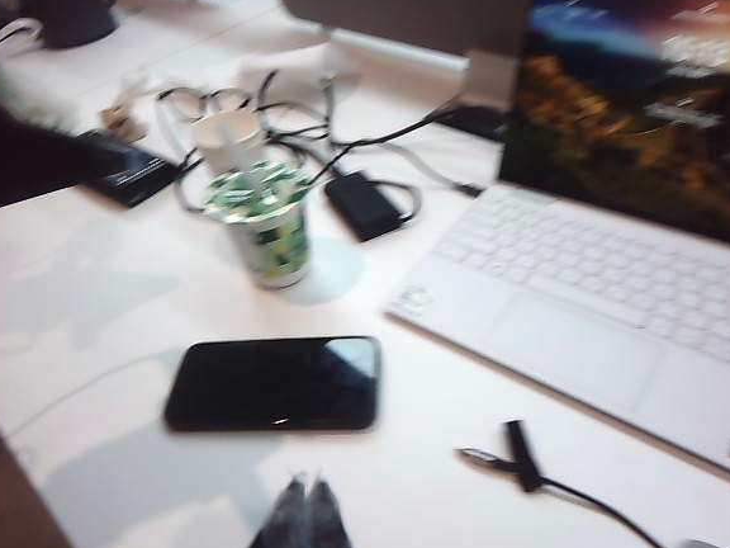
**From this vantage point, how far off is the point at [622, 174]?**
52.8 cm

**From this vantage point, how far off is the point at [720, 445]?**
36.8 cm

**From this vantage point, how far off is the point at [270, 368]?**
45.2 cm

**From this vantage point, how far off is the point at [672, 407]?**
39.2 cm

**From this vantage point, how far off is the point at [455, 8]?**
75.6 cm

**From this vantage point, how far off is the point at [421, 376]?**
44.3 cm

